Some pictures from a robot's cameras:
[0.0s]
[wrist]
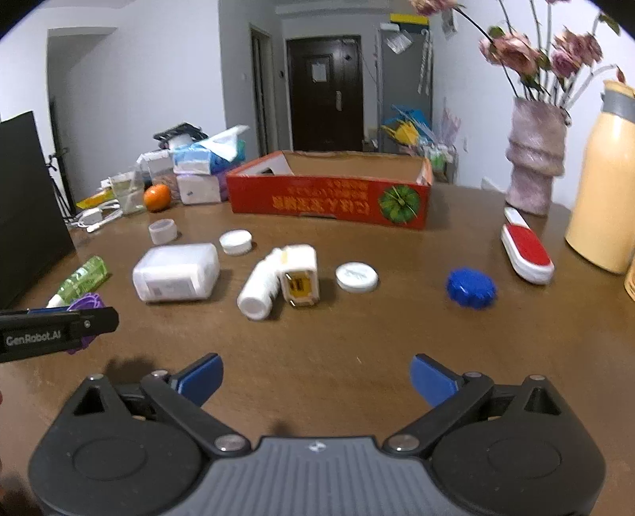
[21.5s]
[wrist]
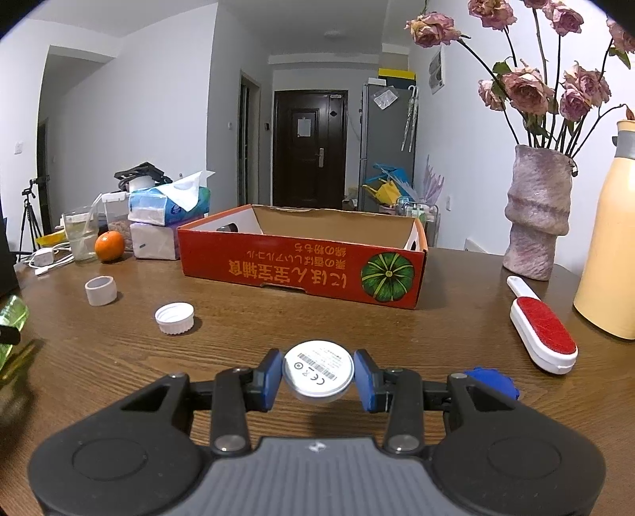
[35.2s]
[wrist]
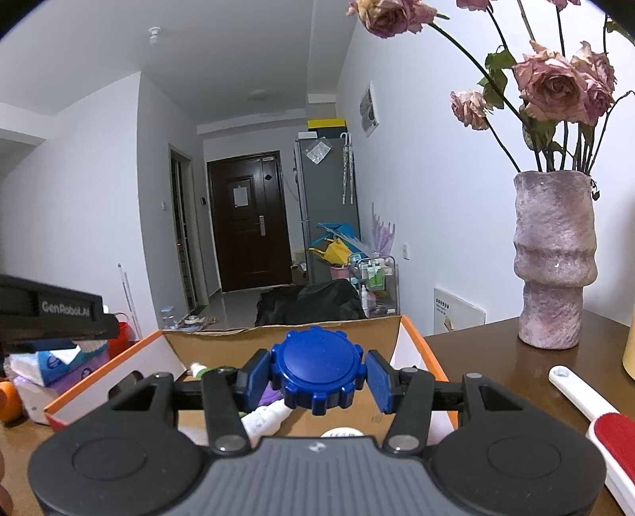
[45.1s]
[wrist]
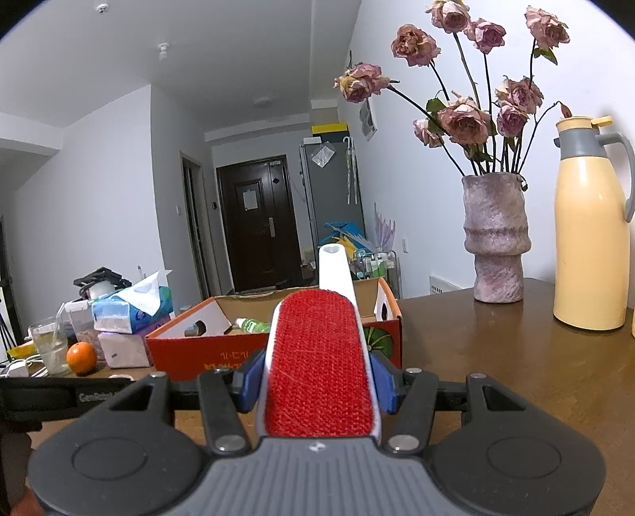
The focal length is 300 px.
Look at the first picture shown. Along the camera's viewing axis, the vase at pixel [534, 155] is 41.7 centimeters out.
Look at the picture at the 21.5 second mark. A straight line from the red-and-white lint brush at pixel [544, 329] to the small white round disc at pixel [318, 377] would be 25.4 centimeters long.
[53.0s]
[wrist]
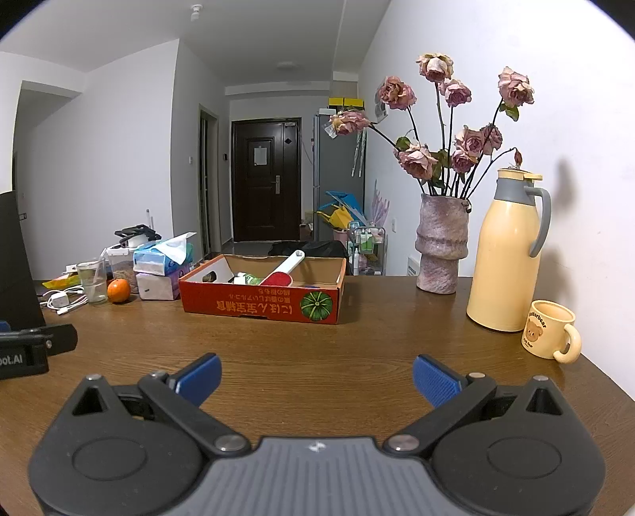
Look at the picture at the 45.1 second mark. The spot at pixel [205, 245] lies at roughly 385.5 centimeters from the camera.
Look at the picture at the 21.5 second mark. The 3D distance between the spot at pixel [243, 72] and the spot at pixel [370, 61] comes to 197.4 centimeters.
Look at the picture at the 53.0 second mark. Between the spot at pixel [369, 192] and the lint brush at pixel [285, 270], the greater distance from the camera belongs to the spot at pixel [369, 192].
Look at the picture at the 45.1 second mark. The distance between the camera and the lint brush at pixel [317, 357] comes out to 13.0 centimeters.
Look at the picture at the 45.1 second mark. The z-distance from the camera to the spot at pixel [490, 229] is 45.0 centimeters.
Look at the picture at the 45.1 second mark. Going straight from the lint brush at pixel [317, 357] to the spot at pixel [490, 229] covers 46.0 centimeters.
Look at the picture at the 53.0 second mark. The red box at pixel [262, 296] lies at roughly 54.3 centimeters from the camera.
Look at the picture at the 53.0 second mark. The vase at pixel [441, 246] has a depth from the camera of 65.0 centimeters.
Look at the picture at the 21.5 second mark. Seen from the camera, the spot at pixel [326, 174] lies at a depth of 451.0 centimeters.
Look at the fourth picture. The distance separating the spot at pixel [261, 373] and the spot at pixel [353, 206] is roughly 303.9 centimeters.
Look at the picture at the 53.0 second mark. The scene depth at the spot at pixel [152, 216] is 263.9 centimeters.
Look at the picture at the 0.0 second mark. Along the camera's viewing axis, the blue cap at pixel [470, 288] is 26.2 centimeters out.
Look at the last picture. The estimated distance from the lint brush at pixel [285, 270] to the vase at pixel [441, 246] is 36.6 centimeters.
